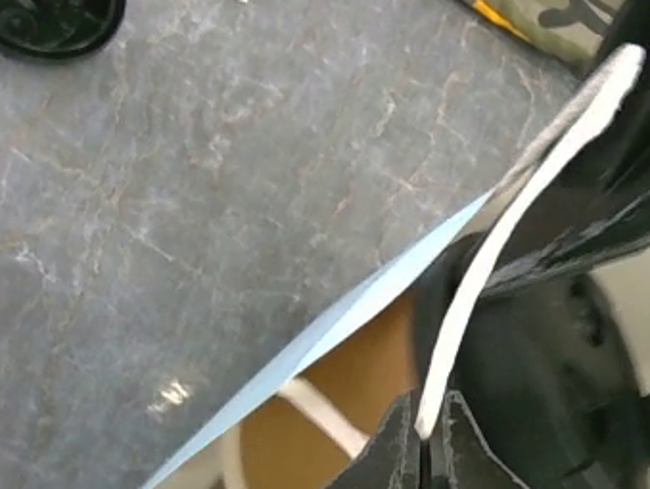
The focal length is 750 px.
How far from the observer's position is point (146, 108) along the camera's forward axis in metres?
0.472

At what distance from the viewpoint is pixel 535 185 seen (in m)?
0.158

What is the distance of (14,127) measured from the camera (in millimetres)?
437

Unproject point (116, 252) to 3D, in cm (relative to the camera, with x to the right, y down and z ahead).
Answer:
(-11.4, 0.5, 43.6)

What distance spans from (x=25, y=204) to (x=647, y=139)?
35.7 centimetres

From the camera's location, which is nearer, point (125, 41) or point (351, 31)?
point (125, 41)

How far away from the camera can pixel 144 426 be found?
0.409 metres

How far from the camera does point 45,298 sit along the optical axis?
0.413 m

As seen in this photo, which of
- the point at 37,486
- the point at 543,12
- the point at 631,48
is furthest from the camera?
the point at 543,12

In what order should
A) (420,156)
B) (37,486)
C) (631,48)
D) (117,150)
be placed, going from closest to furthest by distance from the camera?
(631,48) → (37,486) → (117,150) → (420,156)

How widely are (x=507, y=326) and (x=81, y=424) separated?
0.971ft

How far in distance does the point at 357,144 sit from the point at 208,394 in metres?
0.200

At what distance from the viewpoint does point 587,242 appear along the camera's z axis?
143mm

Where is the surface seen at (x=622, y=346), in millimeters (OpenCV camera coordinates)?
(83, 28, 199)

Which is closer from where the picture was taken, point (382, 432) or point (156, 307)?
point (382, 432)

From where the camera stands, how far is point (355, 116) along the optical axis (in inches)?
20.96

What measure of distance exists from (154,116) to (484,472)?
40.9 centimetres

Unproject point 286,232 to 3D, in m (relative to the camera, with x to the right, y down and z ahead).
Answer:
(-0.023, -0.007, 0.481)

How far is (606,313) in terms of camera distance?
0.658 feet

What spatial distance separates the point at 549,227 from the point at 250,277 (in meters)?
0.323

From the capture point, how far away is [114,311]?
16.69 inches

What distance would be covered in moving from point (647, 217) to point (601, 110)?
0.032 metres

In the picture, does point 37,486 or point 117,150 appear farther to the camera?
point 117,150
